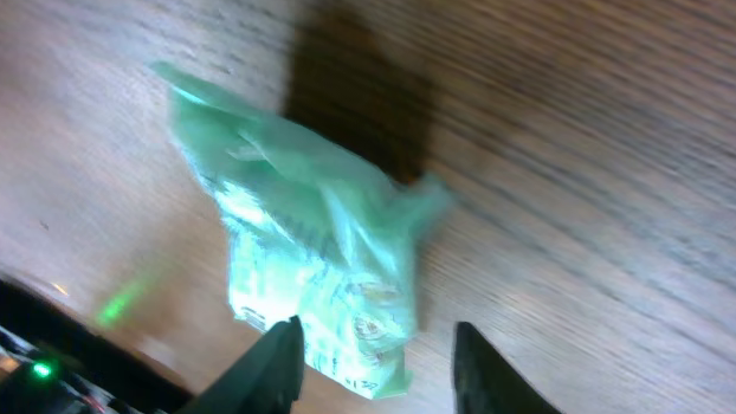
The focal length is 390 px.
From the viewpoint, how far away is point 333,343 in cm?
11.8

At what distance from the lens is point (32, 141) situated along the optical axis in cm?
19.1

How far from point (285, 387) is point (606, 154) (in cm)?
9.3

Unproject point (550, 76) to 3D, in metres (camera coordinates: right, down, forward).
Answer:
(0.041, -0.030, 0.086)

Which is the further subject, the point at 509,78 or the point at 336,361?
the point at 336,361

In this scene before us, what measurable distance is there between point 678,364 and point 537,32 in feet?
0.362

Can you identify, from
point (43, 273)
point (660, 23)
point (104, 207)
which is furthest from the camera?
point (43, 273)

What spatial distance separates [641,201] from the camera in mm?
94

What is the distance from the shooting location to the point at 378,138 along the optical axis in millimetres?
113

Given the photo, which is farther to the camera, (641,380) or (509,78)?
(641,380)

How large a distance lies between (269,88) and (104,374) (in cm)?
34.9

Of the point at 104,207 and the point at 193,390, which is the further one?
the point at 193,390

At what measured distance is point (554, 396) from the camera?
0.149 metres

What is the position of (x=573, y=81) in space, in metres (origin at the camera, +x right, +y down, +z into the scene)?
(0.046, -0.028, 0.085)

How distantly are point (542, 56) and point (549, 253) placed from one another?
57mm

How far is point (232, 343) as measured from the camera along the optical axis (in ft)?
0.784

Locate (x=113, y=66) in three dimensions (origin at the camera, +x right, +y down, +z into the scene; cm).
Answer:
(-9.3, -5.1, 13.8)

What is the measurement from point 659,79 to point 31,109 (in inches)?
9.34

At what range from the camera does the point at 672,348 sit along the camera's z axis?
4.53 inches

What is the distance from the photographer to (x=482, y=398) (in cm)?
7.1

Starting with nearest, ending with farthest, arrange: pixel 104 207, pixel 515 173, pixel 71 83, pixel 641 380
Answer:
pixel 515 173, pixel 641 380, pixel 71 83, pixel 104 207

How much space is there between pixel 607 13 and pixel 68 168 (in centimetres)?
23.3

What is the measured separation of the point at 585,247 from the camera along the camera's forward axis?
0.107 m
